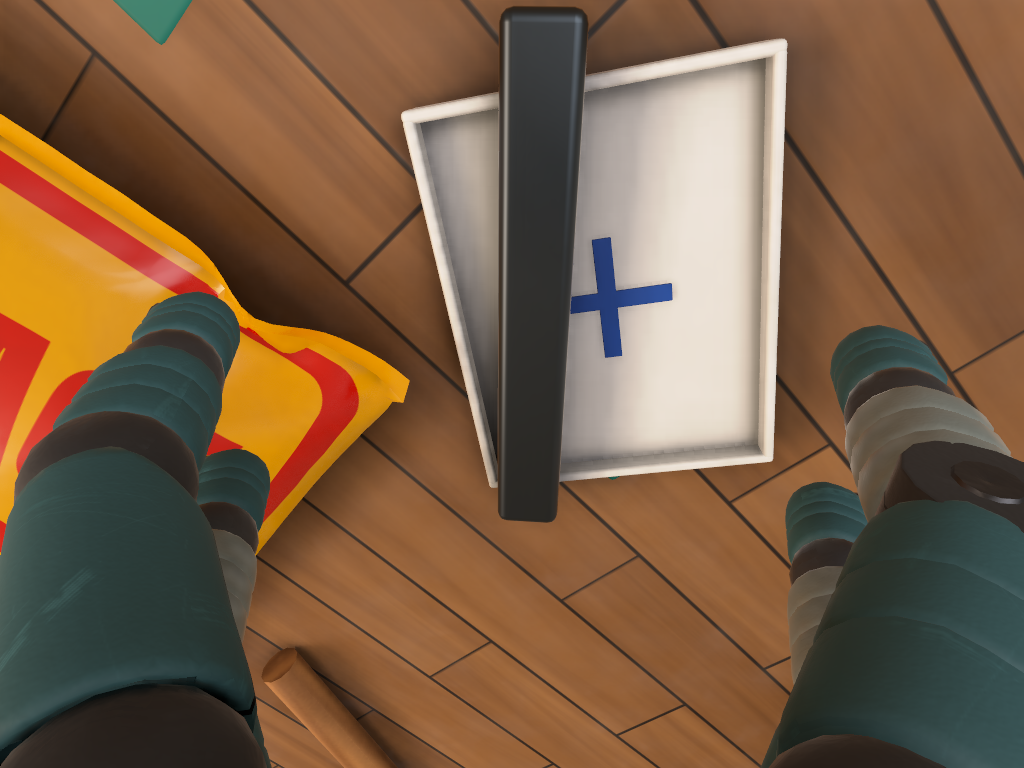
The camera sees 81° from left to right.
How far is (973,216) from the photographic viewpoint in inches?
9.69

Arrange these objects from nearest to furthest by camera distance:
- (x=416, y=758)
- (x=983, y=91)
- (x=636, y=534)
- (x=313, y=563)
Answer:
(x=983, y=91), (x=636, y=534), (x=313, y=563), (x=416, y=758)

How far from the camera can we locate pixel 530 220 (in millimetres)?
227

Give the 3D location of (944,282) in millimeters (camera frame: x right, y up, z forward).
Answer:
(187, 44, 260)

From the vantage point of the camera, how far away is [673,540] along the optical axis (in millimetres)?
341

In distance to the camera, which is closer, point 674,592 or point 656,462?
point 656,462

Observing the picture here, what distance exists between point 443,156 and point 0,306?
7.16 inches

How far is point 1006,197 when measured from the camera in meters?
0.242

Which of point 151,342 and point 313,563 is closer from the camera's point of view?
point 151,342

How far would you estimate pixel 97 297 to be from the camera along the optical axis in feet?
0.786

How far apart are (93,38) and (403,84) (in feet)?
0.404

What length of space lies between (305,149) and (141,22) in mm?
73

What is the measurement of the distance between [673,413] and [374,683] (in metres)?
0.294

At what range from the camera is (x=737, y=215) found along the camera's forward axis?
0.806 ft

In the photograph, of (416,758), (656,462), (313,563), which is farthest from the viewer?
(416,758)

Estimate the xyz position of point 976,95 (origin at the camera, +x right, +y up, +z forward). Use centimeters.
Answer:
(17.4, 10.8, 22.5)

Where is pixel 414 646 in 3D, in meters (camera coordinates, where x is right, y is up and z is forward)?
(-0.065, -0.175, 0.401)

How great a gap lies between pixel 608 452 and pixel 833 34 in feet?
0.644

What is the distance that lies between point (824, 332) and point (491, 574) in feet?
0.743

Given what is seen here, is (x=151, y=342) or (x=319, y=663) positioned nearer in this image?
(x=151, y=342)

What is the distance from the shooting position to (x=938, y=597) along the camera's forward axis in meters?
0.053

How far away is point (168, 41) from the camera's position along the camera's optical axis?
235 millimetres

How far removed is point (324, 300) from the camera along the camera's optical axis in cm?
28.4
